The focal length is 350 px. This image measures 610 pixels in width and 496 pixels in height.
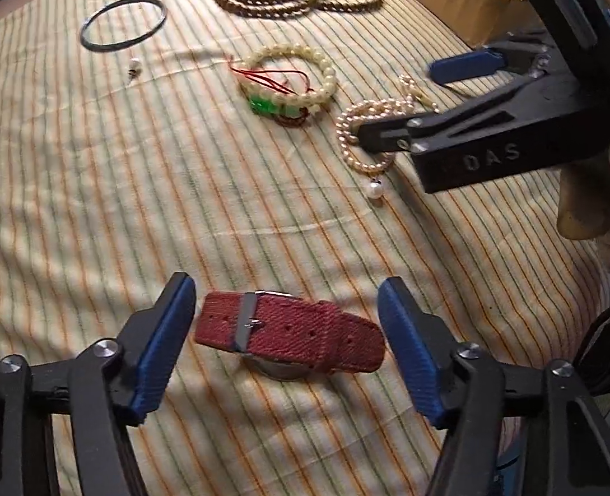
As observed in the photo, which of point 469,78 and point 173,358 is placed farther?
point 469,78

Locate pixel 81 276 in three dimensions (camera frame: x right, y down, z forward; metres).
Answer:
(-0.102, 0.017, 0.136)

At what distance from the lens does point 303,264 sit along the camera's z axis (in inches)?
6.17

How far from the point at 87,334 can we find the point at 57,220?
0.06 meters

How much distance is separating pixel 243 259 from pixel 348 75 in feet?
0.44

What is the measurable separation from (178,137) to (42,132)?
8.9cm

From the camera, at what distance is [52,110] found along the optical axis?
0.16 meters

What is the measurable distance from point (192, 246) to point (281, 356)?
3.07 inches

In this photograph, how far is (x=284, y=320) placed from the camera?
0.317 feet

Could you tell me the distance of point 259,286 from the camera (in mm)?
151

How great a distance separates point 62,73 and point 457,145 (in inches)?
9.39

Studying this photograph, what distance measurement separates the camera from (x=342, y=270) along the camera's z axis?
158 mm

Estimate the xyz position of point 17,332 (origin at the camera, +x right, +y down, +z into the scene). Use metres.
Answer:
(-0.135, 0.048, 0.120)

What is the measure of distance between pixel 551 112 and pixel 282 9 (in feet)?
0.66

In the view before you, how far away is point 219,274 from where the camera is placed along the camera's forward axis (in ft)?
0.49

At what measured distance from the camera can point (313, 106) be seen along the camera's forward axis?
18.6 cm

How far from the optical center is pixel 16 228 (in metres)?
0.13

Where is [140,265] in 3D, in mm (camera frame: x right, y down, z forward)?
(-74, 10, 144)

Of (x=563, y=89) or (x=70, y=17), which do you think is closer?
(x=563, y=89)

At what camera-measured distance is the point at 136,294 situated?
0.457 feet

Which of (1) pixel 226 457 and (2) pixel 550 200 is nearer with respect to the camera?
(1) pixel 226 457

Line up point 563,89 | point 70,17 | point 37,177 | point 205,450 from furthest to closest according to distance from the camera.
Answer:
1. point 70,17
2. point 37,177
3. point 205,450
4. point 563,89

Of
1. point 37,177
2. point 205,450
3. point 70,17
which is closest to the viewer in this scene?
point 205,450
